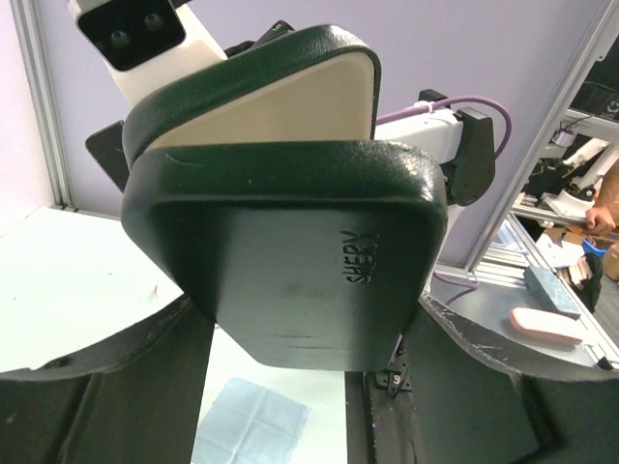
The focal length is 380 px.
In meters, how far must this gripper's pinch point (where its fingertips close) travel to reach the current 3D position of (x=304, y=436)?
0.482

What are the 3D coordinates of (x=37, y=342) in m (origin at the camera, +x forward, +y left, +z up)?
(0.582, 0.429, -0.168)

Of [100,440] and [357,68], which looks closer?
[100,440]

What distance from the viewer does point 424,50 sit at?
706 mm

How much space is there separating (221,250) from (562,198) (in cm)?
157.3

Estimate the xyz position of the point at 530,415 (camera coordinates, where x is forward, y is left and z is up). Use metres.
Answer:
(0.061, -0.035, -0.029)

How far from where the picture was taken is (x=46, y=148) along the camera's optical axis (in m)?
0.831

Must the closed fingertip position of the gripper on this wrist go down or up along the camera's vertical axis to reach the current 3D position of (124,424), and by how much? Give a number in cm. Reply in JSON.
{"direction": "down", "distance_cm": 2.0}

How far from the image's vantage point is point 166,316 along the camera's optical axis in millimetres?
103

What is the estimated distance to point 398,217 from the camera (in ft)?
0.236

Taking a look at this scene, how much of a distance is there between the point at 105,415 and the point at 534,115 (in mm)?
893

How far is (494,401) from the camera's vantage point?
73 mm

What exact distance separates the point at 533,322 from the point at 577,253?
2067 mm

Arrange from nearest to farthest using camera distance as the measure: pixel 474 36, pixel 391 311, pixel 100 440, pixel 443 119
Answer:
pixel 100 440
pixel 391 311
pixel 443 119
pixel 474 36

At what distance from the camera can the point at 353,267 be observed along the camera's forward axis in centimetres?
9.1

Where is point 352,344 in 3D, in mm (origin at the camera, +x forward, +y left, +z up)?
(153, -16, -44)

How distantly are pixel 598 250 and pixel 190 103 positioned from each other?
10.550 feet

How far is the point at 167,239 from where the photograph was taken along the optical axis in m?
0.085

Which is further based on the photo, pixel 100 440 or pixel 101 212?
pixel 101 212

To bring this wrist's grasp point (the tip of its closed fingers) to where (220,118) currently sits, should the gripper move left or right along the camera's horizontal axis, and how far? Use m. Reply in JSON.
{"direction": "left", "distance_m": 0.022}

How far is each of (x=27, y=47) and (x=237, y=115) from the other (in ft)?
2.887

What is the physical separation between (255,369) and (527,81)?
0.738m

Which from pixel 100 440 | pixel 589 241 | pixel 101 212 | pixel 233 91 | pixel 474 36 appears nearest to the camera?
pixel 100 440

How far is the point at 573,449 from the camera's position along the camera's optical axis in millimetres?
56

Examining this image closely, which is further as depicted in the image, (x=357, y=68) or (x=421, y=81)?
(x=421, y=81)

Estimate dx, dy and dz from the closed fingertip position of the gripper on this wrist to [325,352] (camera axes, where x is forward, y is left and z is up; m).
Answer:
(0.018, -0.007, -0.034)

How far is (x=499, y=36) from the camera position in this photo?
687mm
